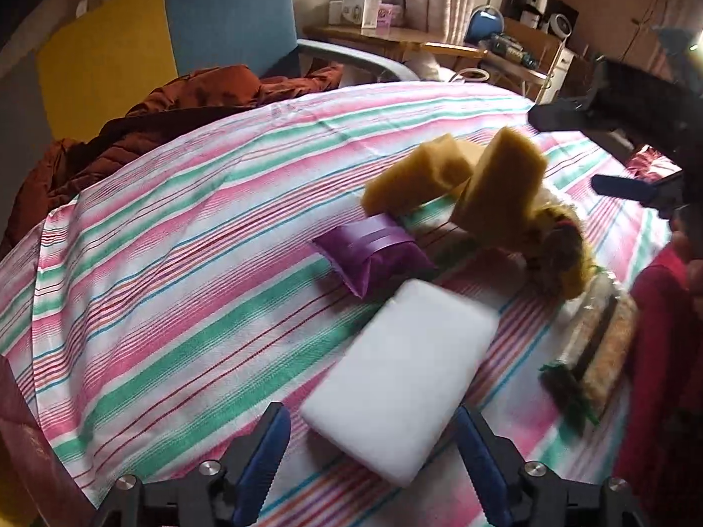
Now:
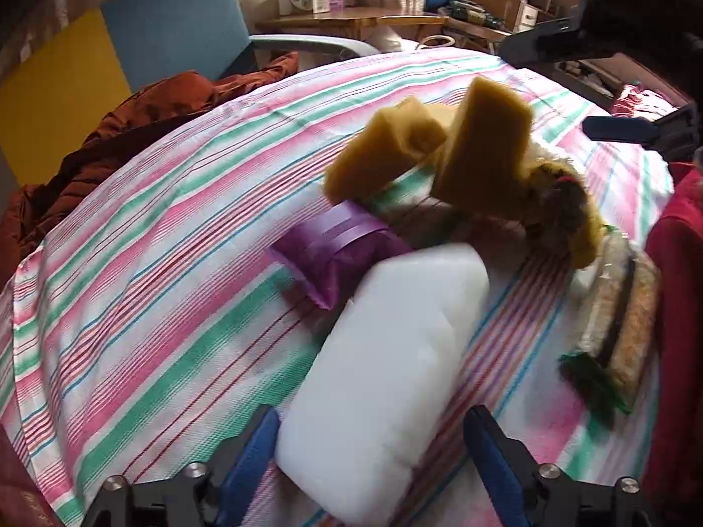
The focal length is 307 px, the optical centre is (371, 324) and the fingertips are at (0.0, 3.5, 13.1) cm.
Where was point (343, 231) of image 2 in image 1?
[379, 237]
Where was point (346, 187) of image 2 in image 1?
[382, 203]
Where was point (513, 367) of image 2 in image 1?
[501, 370]
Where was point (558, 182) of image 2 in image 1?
[558, 224]
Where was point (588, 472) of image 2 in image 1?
[557, 469]
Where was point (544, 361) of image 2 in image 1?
[528, 369]
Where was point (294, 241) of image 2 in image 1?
[336, 239]
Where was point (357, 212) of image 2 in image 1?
[390, 224]
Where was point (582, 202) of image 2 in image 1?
[577, 244]
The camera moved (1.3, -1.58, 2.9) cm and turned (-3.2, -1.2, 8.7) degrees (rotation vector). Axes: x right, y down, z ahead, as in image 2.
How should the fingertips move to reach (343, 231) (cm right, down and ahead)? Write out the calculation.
Match in image 1: (379, 237)
Lens distortion: small
With the camera's turn undone = (379, 237) rotated by (3.2, 1.2, -8.7) degrees = (371, 217)
Disparity in x = 371 − 343 = 28 px
Pixels from centre = 371 − 371 = 0 px
Depth = (focal length × move right − pixels from centre × move ahead) ÷ disparity = (307 × 1.3 − 0 × 2.9) ÷ 28 = (399.1 − 0) ÷ 28 = 399.1 ÷ 28 = 14.3 cm
Right of the camera ≈ -1.3 cm
Down from the camera ≈ -4.5 cm
Offset = (right, down, depth) − fingertips = (-1.3, -4.5, 14.3) − (0.0, 3.5, 13.1) = (-1.3, -8.0, 1.2) cm
Would the fingertips close on that exact spot? no
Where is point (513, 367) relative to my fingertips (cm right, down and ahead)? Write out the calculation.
Match in image 1: (501, 370)
Lens distortion: small
With the camera's turn undone = (501, 370) rotated by (3.2, 1.2, -8.7) degrees = (512, 332)
Disparity in y = 332 − 367 = -35 px
Pixels from centre = 332 − 324 = 8 px
Depth = (focal length × move down − pixels from centre × move ahead) ÷ disparity = (307 × (-1.58) − 8 × 2.9) ÷ (-35) = (-485.06 − 23.2) ÷ (-35) = -508.26 ÷ (-35) = 14.5 cm
Right of the camera ≈ 7.3 cm
Down from the camera ≈ 2.2 cm
Offset = (right, down, depth) − fingertips = (7.3, 2.2, 14.5) − (0.0, 3.5, 13.1) = (7.3, -1.3, 1.4) cm
Would the fingertips close on that exact spot? no
